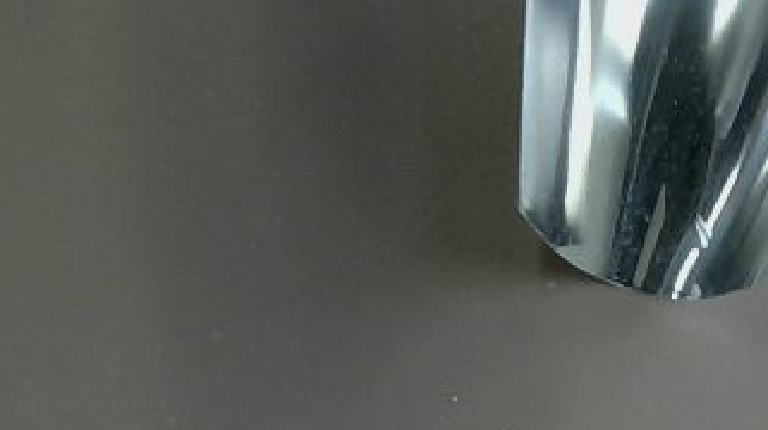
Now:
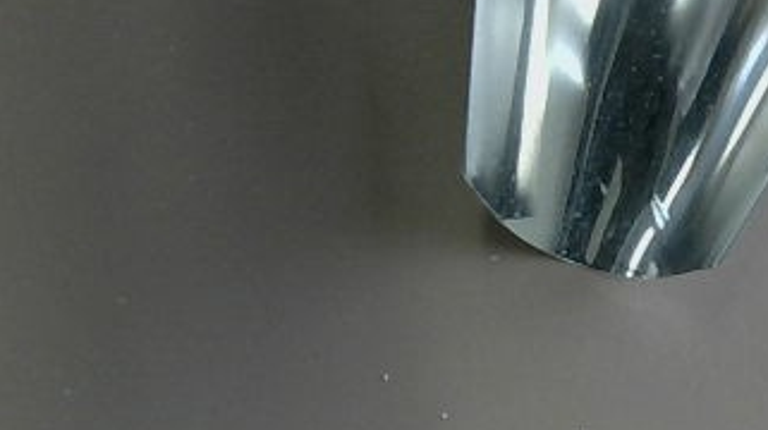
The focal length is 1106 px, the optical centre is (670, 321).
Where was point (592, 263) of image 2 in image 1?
[640, 287]
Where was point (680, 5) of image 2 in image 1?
[715, 42]
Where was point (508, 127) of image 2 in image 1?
[557, 162]
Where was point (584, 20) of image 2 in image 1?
[625, 59]
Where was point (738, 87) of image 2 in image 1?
out of view
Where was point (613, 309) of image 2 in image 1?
[662, 330]
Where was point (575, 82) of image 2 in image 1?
[619, 117]
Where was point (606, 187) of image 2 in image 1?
[650, 215]
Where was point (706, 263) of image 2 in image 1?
[747, 283]
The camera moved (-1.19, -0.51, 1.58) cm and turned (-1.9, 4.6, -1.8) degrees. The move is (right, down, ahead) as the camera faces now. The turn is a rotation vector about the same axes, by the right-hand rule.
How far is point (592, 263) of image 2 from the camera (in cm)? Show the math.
Same point in image 1: (640, 287)
Lens distortion: small
Corrected for the turn = (640, 287) rotated by (1.9, -4.6, 1.8) degrees = (552, 248)
Disparity in x = 552 - 592 = -40 px
Pixels from centre = 552 - 670 = -118 px
Depth = (focal length * move right - pixels from centre * move ahead) / disparity = (1106 * (-1.19) - (-118) * 1.58) / (-40) = (-1316.14 - (-186.44)) / (-40) = -1129.7 / (-40) = 28.2 cm
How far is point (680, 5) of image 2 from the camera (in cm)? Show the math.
Same point in image 1: (715, 42)
Lens distortion: small
Corrected for the turn = (715, 42) rotated by (1.9, -4.6, 1.8) degrees = (636, 3)
Disparity in x = 636 - 680 = -44 px
Pixels from centre = 636 - 670 = -34 px
Depth = (focal length * move right - pixels from centre * move ahead) / disparity = (1106 * (-1.19) - (-34) * 1.58) / (-44) = (-1316.14 - (-53.72)) / (-44) = -1262.42 / (-44) = 28.7 cm
